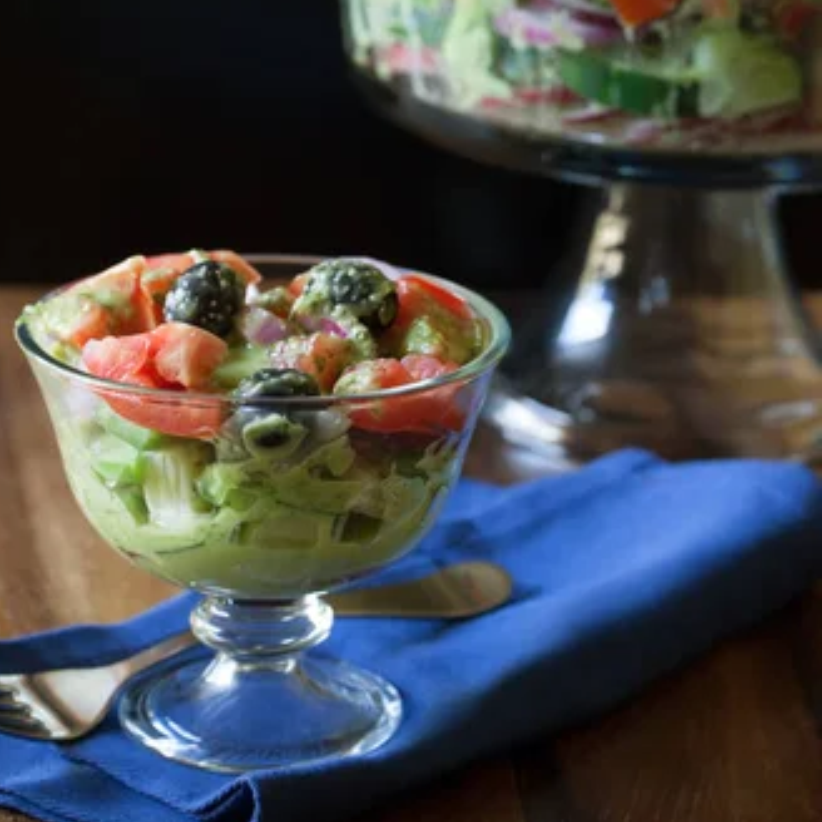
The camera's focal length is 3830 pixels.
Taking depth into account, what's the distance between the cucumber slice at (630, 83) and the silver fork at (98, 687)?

~24.0cm

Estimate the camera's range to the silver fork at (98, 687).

~88.2cm

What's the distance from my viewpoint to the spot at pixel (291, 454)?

~82.9cm

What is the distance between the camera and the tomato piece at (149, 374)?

~84.9cm

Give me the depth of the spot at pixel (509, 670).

~88.4cm

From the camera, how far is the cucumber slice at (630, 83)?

~102.1cm

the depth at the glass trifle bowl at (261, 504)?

~83.5cm

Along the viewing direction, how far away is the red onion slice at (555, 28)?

~102.5cm

